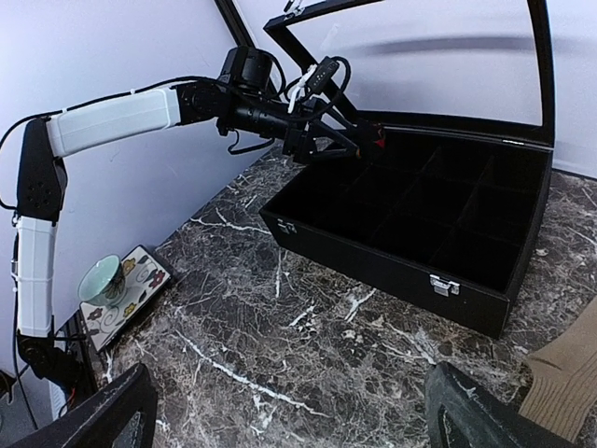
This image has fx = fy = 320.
| range to the desk at pixel column 280, row 308 | 41.7 centimeters |
| further back: the spot at column 275, row 131 or the spot at column 411, row 324 | the spot at column 275, row 131 |
| range to the spot at column 548, row 299 | 26.1 centimeters |
| nearer the camera, the spot at column 146, row 23 or the spot at column 454, row 337 | the spot at column 454, row 337 |
| measured depth of the spot at column 195, row 118 | 40.0 centimeters |
| the spot at column 476, row 125 distance from lens | 39.0 centimeters |
